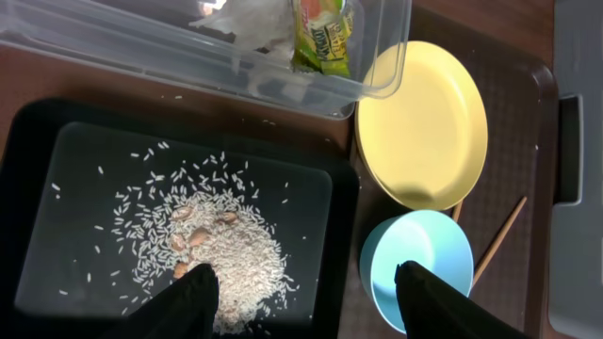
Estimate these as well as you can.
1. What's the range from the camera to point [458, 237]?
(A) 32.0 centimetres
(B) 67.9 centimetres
(A)
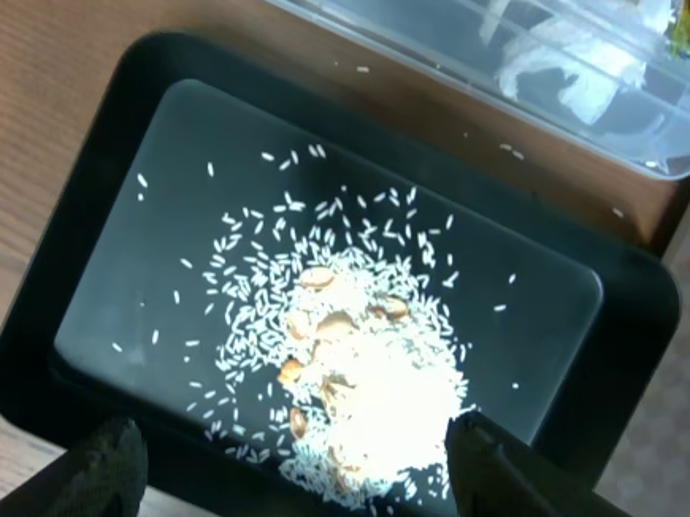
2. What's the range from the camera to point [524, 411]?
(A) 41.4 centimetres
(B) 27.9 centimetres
(B)
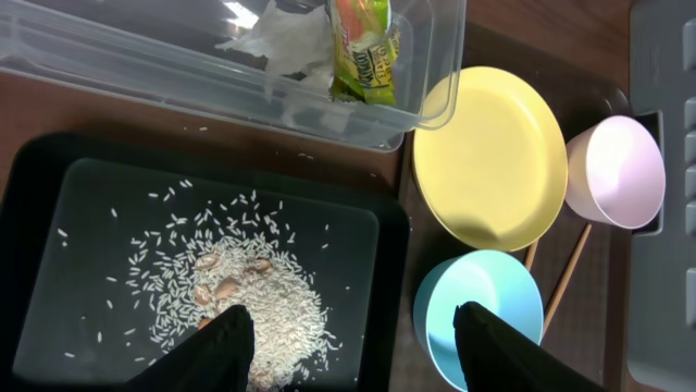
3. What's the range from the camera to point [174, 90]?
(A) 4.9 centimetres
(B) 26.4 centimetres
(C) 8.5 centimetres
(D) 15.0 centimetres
(B)
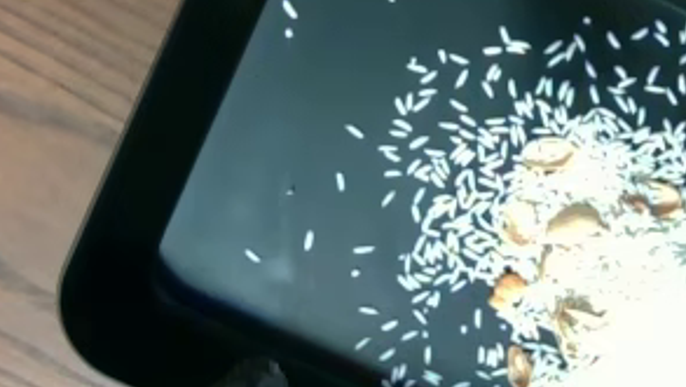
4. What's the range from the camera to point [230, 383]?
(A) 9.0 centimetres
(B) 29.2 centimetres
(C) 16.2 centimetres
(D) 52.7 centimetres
(A)
